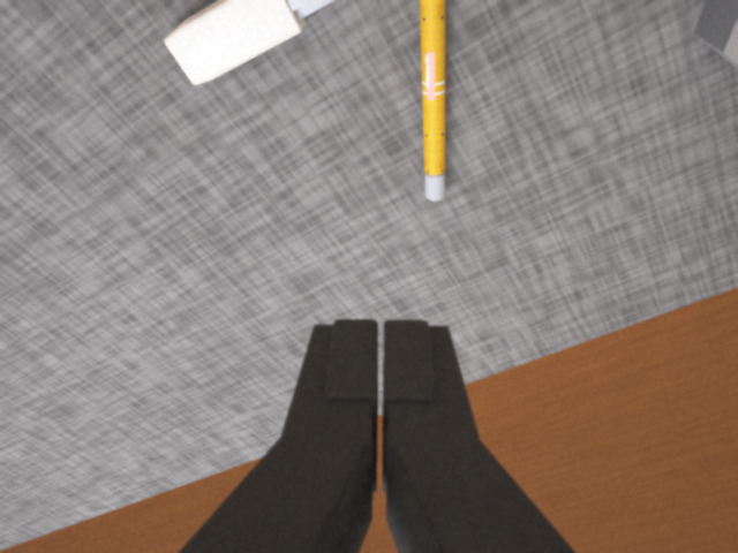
sensor-to-plug at x=235, y=33 distance:
17 centimeters
sensor-to-pen at x=434, y=95 distance:
18 centimeters
sensor-to-spot at x=31, y=115 distance:
20 centimeters
sensor-to-spot at x=498, y=85 distance:
19 centimeters
sensor-to-spot at x=521, y=107 distance:
20 centimeters
sensor-to-spot at x=625, y=476 distance:
158 centimeters
